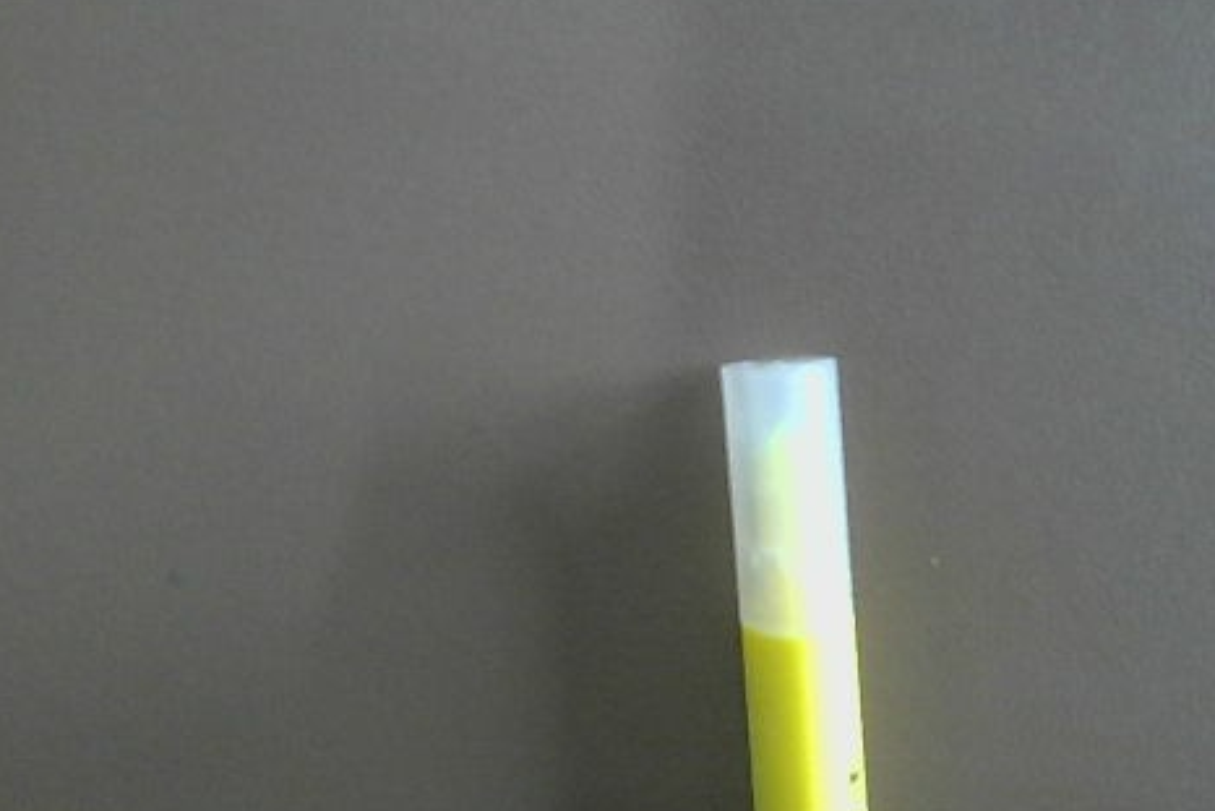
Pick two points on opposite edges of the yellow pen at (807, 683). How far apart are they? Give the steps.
Real size ≈ 1.5 cm
Opposite edges: (747, 688), (856, 679)
Size in pixels = √((856 − 747)² + (688 − 679)²) = 109 px
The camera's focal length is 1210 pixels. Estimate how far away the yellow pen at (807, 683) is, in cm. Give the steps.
Distance from the camera = focal length × real size ÷ size in pixels = 1210 × 1.5 ÷ 109 = 16.7 cm
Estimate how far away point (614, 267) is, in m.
0.167
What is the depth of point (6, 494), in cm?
16.7
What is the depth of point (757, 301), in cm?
16.8
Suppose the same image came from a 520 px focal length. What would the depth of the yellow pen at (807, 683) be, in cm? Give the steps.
Distance from the camera = focal length × real size ÷ size in pixels = 520 × 1.5 ÷ 109 = 7.2 cm
